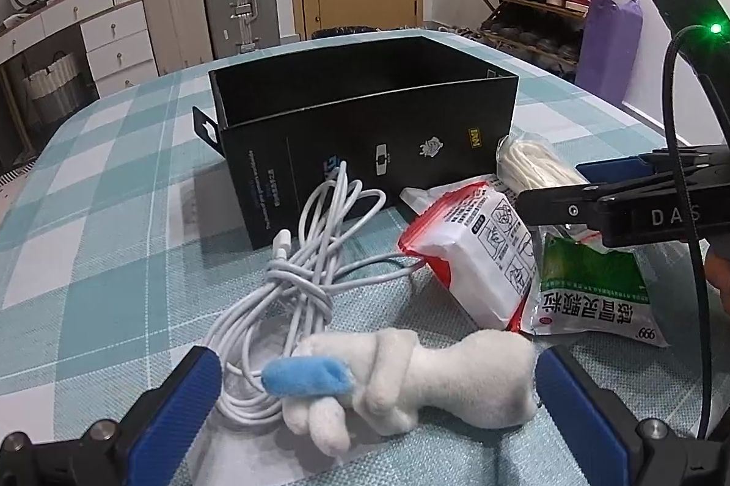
(1) What's the grasp width for the red-edged white packet? (Unit: mm) Number only.
Solution: 58
(2) nearer the camera? the red-edged white packet or the white plush toy
Solution: white plush toy
